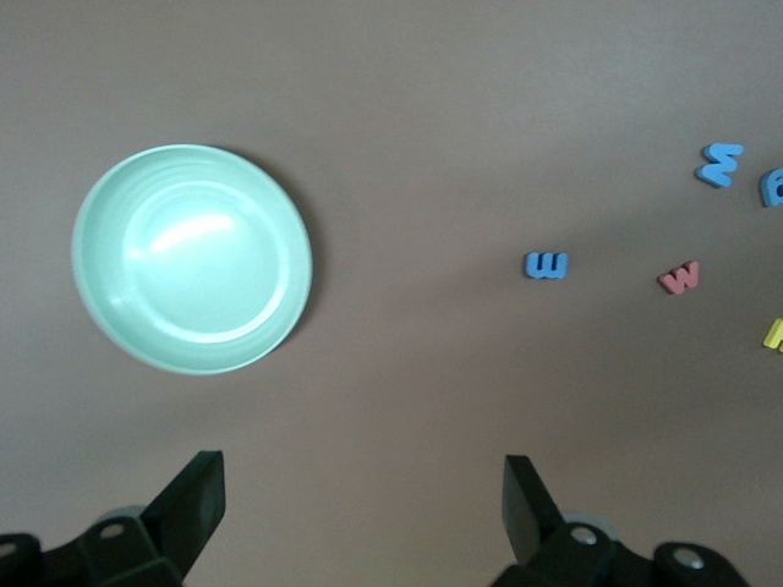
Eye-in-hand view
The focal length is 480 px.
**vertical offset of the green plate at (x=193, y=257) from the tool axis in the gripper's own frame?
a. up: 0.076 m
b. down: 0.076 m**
a

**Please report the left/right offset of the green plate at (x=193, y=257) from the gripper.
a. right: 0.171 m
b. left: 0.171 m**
b

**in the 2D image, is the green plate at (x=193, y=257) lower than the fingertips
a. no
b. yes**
a

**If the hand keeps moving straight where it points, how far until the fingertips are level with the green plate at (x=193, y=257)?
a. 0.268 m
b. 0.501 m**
a

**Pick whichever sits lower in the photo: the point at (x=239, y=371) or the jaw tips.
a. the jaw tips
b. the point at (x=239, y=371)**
a

